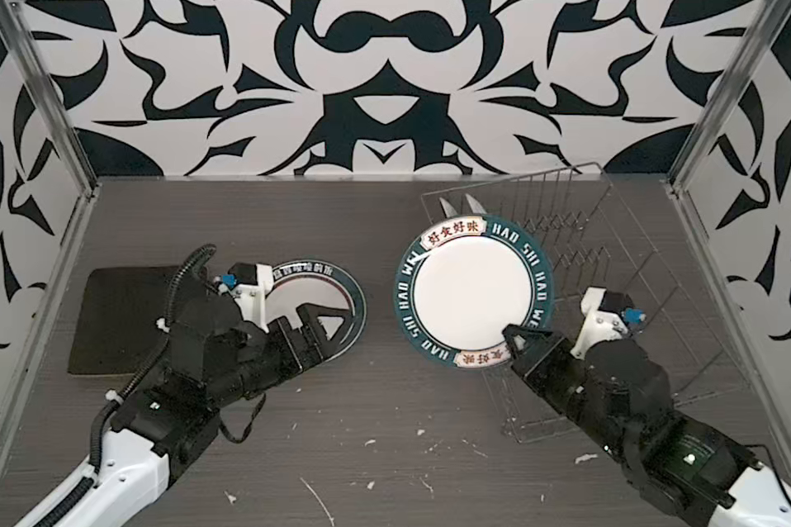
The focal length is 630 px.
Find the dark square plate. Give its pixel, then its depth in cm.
(101, 291), 104.9 cm
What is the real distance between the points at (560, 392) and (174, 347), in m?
0.397
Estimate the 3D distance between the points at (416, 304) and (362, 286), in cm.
24.9
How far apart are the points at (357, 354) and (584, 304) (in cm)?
39.2
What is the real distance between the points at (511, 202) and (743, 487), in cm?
65.6
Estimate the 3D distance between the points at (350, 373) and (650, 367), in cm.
51.5
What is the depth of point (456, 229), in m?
0.820
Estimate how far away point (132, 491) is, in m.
0.530
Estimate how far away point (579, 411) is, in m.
0.637
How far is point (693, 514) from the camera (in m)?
0.547
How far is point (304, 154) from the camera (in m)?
1.254
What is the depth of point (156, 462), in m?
0.544
